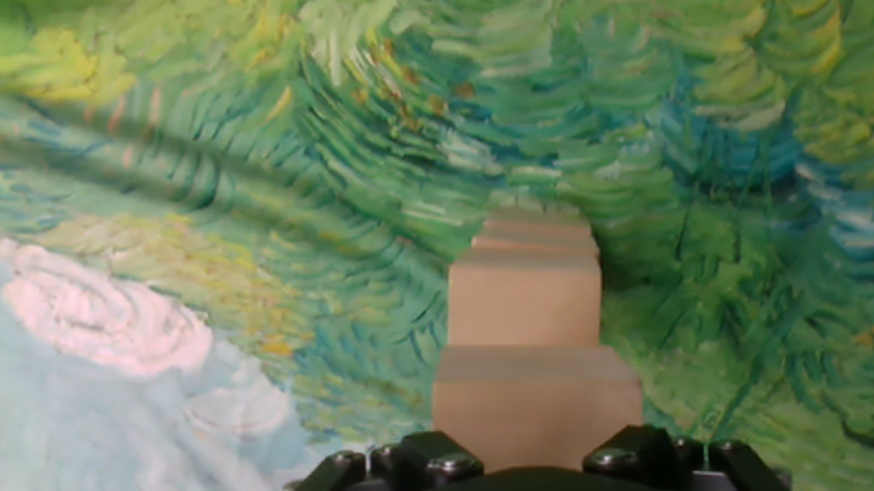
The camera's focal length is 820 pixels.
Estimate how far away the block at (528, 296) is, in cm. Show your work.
Physical size ≈ 6.0 cm
Opposite edges: (448, 296), (601, 296)
Size in pixels = 601 - 448 = 153 px
Depth = focal length × physical size / size in pixels = 820 × 6.0 / 153 = 32.2 cm
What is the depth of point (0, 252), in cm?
55.9
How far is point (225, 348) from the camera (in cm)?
56.2
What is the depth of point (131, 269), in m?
0.559
